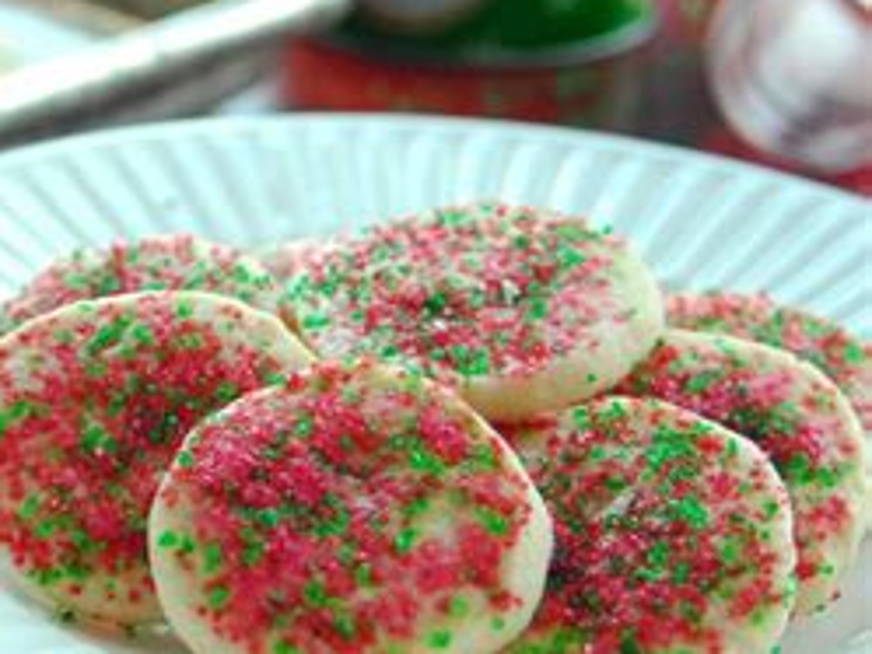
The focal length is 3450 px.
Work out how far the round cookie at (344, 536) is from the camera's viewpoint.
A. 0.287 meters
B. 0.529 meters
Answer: B.
